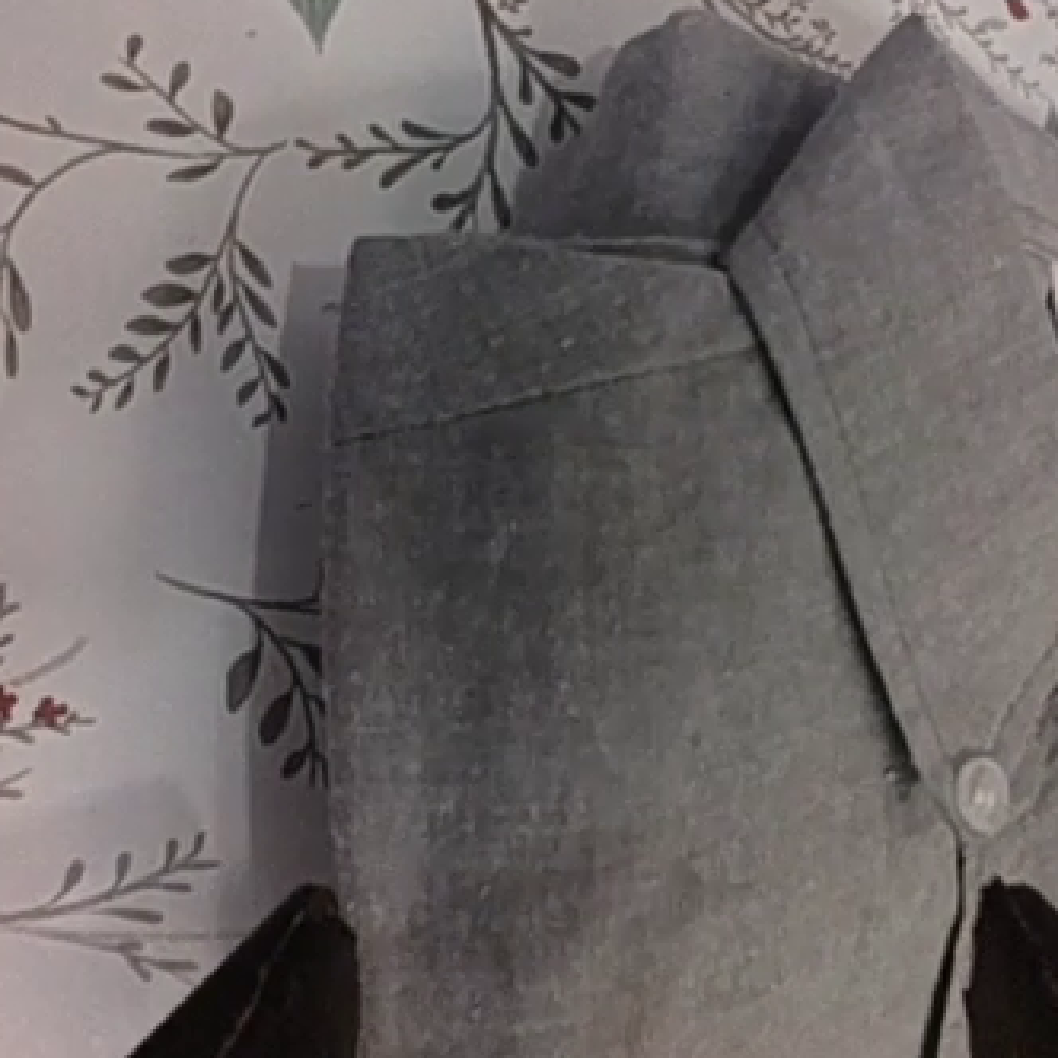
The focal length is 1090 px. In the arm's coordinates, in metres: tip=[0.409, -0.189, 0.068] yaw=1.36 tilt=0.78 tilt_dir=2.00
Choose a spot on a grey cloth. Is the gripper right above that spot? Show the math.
Grey cloth: at (766, 613)
Going straight down, the gripper lands at: (503, 841)
Error right in the picture ≈ 0.037 m
Error up in the picture ≈ 0.023 m
Picture right, in the arm's axes = (cos(yaw), sin(yaw)) = (cos(1.36), sin(1.36)) = (0.209, 0.978)
Picture up, in the arm's axes = (-sin(yaw), cos(yaw)) = (-0.978, 0.209)
Move = error right × picture right + error up × picture up = 0.037 × (0.209, 0.978) + 0.023 × (-0.978, 0.209) = (-0.015, 0.041) m
Target = tip + move = (0.409, -0.189) + (-0.015, 0.041) = (0.394, -0.148) m
Distance to move = √((-0.015)² + 0.041²) = 0.044 m
Lined up (within 0.02 m)? 0.044 ≥ 0.02, so no
